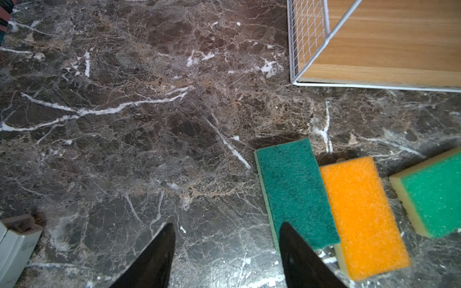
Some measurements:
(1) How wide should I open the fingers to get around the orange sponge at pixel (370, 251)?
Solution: around 6.9 cm
